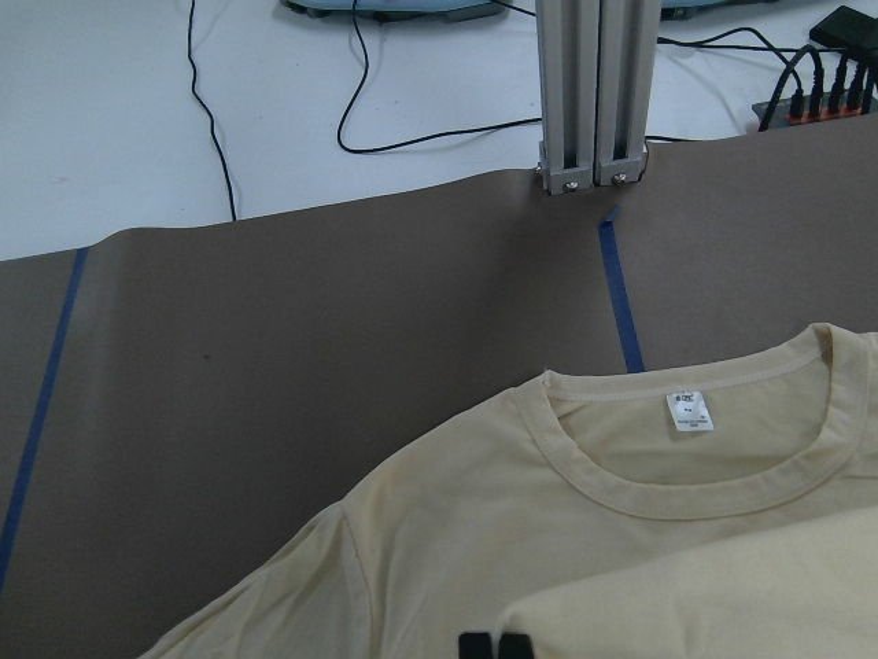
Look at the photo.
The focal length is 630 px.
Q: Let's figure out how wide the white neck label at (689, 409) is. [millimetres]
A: 20
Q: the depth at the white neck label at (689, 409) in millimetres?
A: 354
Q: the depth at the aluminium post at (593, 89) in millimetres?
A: 368
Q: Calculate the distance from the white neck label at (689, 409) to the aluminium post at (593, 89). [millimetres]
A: 191
